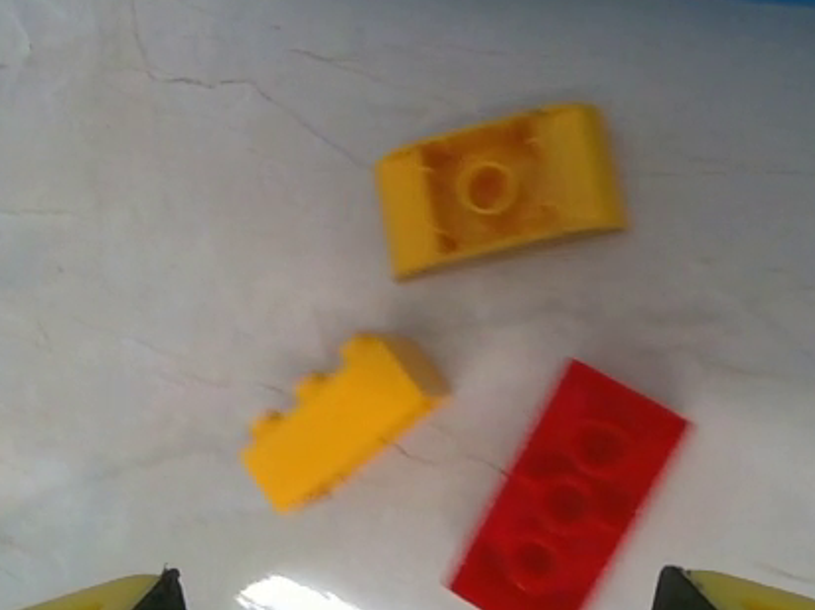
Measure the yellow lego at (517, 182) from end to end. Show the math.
Actual size ≈ 5.9 cm
Edges: (384, 213), (611, 162)
Apparent size = √((611 - 384)² + (213 - 162)²) = 233 px
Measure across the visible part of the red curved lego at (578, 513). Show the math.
Actual size ≈ 2.9 cm
Edges: (509, 475), (621, 538)
Apparent size = √((621 - 509)² + (538 - 475)²) = 129 px
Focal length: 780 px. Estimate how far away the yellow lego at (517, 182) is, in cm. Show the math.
Distance = focal length · actual size / apparent size = 780 · 5.9 / 233 = 19.8 cm
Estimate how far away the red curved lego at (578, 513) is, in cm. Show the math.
Distance = focal length · actual size / apparent size = 780 · 2.9 / 129 = 17.5 cm
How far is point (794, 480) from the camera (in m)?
0.190
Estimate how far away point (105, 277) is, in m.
0.244
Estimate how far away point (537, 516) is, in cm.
18.6
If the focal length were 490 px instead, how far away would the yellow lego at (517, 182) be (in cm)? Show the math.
Distance = focal length · actual size / apparent size = 490 · 5.9 / 233 = 12.4 cm
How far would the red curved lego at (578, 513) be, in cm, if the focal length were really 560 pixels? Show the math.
Distance = focal length · actual size / apparent size = 560 · 2.9 / 129 = 12.6 cm
